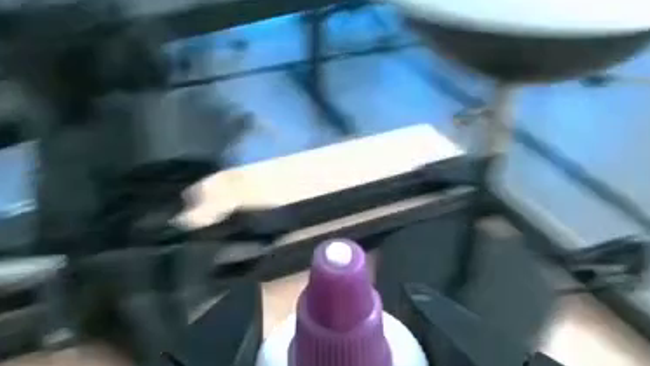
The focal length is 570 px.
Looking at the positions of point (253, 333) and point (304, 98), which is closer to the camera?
point (253, 333)

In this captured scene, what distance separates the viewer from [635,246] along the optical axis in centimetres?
49.5

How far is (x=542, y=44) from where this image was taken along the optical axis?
0.960ft

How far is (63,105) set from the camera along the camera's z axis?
27.2 cm

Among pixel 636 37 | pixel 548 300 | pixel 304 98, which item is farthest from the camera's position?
pixel 304 98

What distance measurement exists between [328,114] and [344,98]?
0.714 ft

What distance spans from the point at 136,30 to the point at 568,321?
39.4 centimetres

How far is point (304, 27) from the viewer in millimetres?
3095

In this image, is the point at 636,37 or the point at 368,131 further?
the point at 368,131

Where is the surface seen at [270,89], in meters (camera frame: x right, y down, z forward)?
(-0.254, -0.426, 2.609)

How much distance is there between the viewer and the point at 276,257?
49.1 cm

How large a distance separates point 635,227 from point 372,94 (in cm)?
123.8

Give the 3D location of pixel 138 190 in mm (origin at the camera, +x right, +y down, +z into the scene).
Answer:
(-91, 4, 269)

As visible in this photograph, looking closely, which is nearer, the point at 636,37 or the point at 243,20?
the point at 636,37

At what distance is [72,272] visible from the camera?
24.7 cm

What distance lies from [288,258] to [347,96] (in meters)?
2.224

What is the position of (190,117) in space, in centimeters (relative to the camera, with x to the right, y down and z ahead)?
(-6.2, -3.0, 25.8)

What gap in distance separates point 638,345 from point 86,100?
43.3 cm

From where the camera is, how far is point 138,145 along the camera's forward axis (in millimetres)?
252

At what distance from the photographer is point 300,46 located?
3083 mm

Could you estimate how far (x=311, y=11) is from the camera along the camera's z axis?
34.54 inches

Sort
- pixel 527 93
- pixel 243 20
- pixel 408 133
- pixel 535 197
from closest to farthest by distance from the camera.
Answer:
pixel 408 133 < pixel 243 20 < pixel 535 197 < pixel 527 93

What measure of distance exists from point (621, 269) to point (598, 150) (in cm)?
201.9
